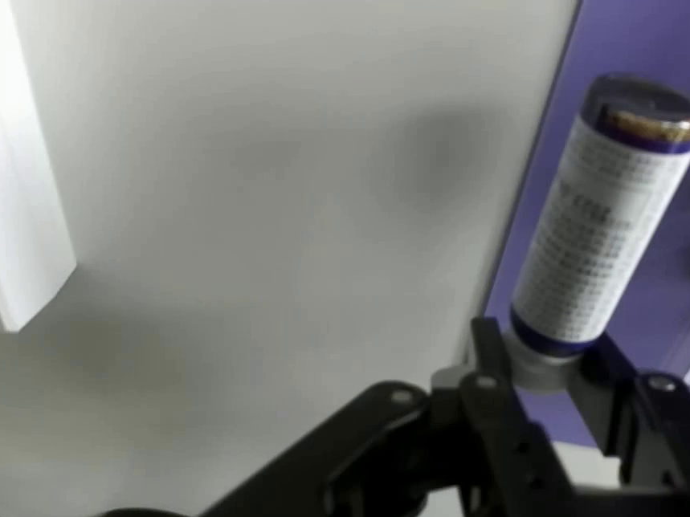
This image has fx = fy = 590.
**What would you say the width of the bottle is?**
I'd put it at 25 mm.

**Looking at this picture, how long is the bottle?**
About 80 mm, I think.

